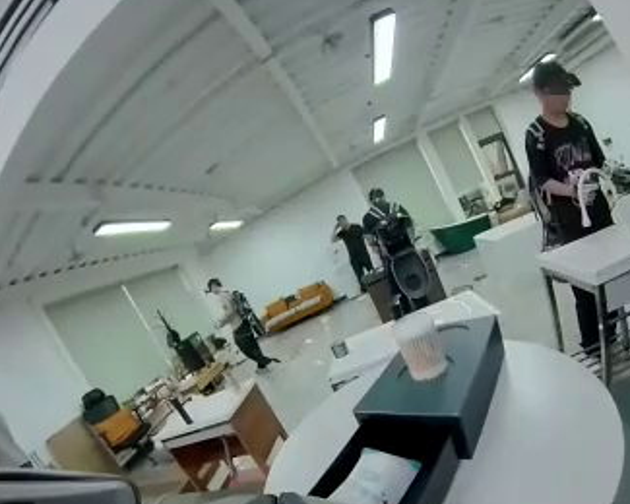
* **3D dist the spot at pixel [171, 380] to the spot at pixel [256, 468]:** 3.6 m
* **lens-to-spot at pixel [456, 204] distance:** 6.3 m
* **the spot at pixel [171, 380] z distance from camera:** 4.4 m
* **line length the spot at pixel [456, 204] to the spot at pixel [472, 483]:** 6.8 m
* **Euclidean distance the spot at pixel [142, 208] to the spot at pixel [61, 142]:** 1.8 m
